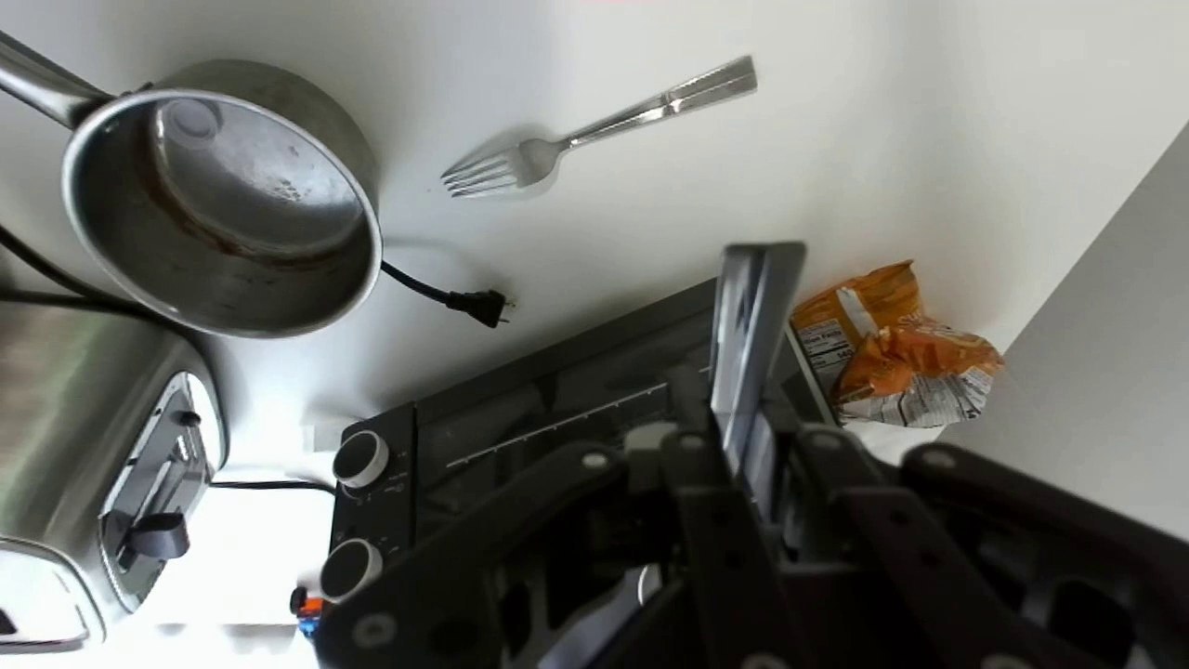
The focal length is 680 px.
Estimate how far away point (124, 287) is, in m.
0.377
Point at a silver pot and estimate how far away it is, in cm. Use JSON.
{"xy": [220, 161], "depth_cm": 41.4}
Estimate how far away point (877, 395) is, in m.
0.498
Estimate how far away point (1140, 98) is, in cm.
44.7
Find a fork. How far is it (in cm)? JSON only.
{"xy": [505, 170], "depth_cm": 43.4}
